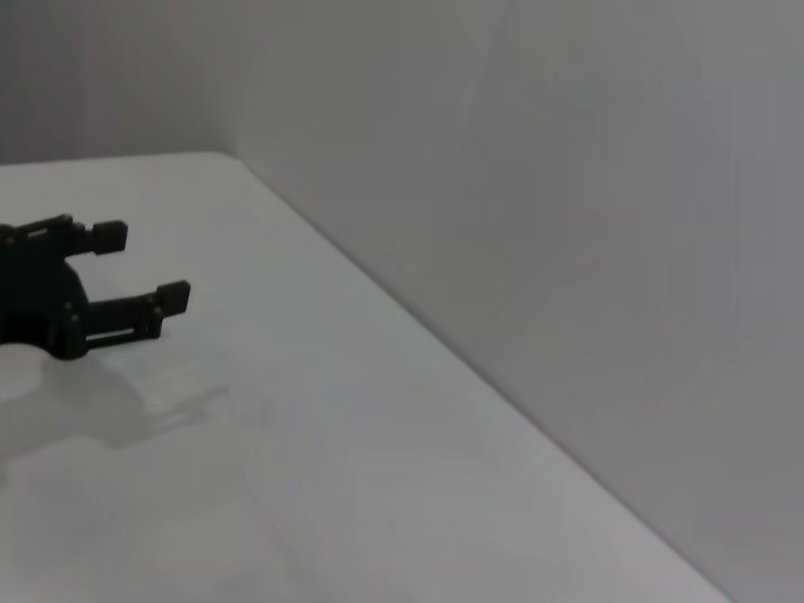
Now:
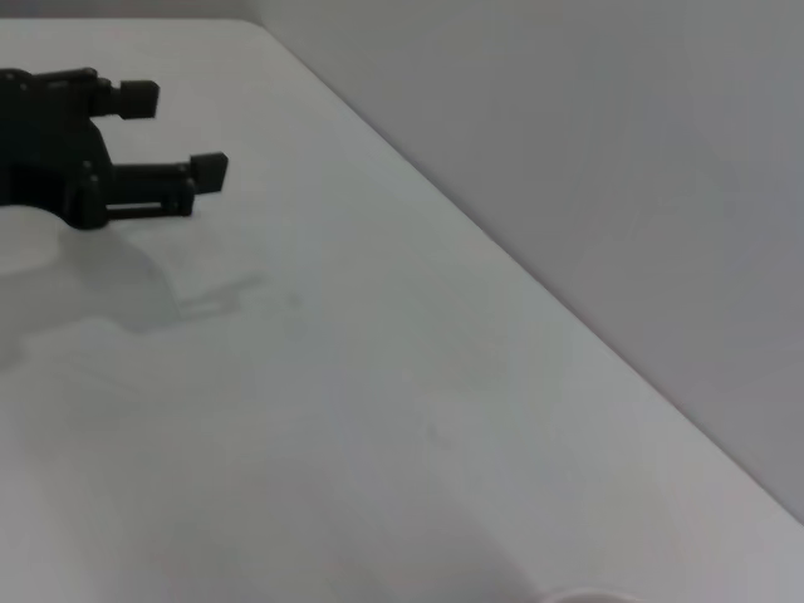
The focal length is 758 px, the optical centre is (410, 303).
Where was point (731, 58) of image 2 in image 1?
[614, 185]
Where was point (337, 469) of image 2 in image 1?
[296, 561]
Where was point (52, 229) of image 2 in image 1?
[37, 359]
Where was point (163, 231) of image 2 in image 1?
[137, 351]
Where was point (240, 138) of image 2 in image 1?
[205, 257]
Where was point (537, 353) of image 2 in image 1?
[477, 439]
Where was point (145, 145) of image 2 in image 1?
[119, 270]
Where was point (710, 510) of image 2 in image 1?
[633, 575]
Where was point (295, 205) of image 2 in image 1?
[256, 316]
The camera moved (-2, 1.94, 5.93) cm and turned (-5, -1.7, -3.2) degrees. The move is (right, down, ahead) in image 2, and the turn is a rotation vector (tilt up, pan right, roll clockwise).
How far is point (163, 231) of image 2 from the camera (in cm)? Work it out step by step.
Match in image 1: (137, 351)
Lens distortion: small
With the camera's turn undone = (137, 351) rotated by (5, 1.7, 3.2) degrees = (162, 270)
Shift in y = 270 − 231 = 39 px
Pixels from centre = 270 − 303 = -33 px
Depth = (focal length × move down − pixels from centre × move ahead) / shift = (758 × 1.94 − (-33) × 5.93) / 39 = (1470.52 − (-195.69)) / 39 = 1666.21 / 39 = 42.7 cm
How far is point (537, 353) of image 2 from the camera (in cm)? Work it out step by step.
Match in image 1: (477, 439)
Lens distortion: small
With the camera's turn undone = (477, 439) rotated by (5, 1.7, 3.2) degrees = (493, 376)
Shift in x = 493 − 537 = -44 px
Pixels from centre = 493 − 410 = 83 px
Depth = (focal length × move right − pixels from centre × move ahead) / shift = (758 × (-2) − 83 × 5.93) / (-44) = (-1516 − 492.19) / (-44) = -2008.19 / (-44) = 45.6 cm
